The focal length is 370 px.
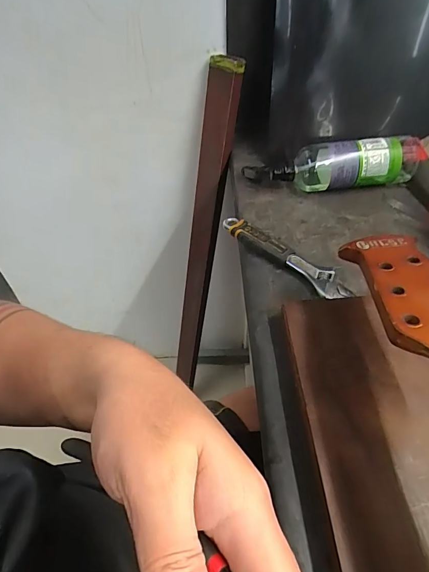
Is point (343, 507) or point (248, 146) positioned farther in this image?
point (248, 146)

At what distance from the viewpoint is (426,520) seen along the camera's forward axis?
262 millimetres

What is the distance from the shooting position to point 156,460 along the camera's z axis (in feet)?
0.51

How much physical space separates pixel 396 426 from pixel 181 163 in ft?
1.91

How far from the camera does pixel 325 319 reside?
384 millimetres

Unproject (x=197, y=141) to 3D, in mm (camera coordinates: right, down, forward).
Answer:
(-29, -251, 665)

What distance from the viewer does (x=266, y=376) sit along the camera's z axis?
36.8 cm

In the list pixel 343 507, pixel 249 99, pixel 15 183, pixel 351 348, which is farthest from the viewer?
pixel 15 183

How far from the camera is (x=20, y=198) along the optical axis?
2.810 ft

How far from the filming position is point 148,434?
16.2 centimetres

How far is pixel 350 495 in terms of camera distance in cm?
27.2

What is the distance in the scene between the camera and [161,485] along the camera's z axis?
149 mm

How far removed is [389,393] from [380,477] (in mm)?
75

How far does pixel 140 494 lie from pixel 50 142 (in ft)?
2.37

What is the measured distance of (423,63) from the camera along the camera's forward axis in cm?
79.4

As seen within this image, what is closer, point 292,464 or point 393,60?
point 292,464

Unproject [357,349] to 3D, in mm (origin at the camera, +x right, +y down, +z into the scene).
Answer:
(138, 62, 358)

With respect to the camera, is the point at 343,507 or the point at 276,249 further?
the point at 276,249

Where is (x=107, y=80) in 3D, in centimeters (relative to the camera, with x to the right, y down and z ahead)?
(-14.0, -27.1, 50.4)

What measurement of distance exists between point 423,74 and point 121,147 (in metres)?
0.66

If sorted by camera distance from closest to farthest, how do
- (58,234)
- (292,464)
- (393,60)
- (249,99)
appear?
(292,464) < (249,99) < (393,60) < (58,234)

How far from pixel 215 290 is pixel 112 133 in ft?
1.24

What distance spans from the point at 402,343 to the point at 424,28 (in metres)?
0.75
